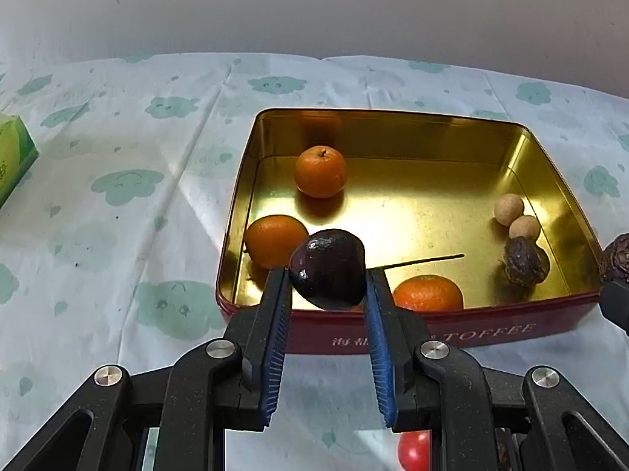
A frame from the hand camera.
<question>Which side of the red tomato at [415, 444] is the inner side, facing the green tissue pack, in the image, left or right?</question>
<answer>left</answer>
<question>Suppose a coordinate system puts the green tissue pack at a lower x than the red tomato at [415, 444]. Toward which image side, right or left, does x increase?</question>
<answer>right</answer>
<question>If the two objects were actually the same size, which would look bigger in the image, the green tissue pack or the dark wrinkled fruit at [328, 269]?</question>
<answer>the dark wrinkled fruit</answer>
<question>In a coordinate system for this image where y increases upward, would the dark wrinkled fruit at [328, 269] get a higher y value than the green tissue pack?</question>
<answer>no</answer>
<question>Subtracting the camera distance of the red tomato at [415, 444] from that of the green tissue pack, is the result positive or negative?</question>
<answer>positive</answer>
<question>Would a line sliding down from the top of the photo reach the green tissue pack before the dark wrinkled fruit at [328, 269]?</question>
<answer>yes</answer>
